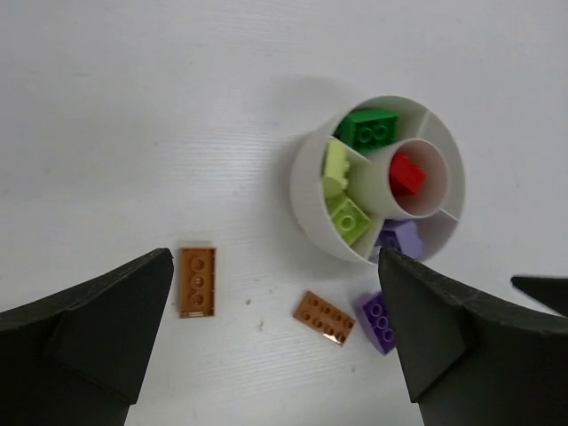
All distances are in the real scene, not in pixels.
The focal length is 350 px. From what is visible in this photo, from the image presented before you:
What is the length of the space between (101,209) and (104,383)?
0.779 feet

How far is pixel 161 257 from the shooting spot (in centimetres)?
14.0

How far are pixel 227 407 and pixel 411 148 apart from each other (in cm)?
29.2

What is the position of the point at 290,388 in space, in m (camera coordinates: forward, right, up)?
(0.355, 0.004, -0.175)

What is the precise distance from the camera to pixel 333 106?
0.379 metres

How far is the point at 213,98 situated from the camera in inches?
13.21

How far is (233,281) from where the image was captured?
338mm

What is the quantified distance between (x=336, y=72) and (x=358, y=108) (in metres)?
0.106

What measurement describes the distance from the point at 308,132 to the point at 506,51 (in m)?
0.329

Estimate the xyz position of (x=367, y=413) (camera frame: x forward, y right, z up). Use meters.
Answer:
(0.386, 0.091, -0.219)

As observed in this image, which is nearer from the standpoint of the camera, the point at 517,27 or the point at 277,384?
the point at 277,384

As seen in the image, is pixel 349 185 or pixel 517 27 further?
pixel 517 27

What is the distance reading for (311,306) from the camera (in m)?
0.355

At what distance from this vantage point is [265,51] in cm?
35.5

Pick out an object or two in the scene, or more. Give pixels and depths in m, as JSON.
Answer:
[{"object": "orange plate", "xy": [197, 282], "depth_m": 0.321}, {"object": "table", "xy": [132, 107], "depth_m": 0.311}, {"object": "partly filled tub", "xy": [306, 191], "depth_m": 0.287}]

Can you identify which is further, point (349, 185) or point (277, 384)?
point (277, 384)

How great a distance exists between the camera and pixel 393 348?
37.2 cm

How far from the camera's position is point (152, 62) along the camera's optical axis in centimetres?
31.7
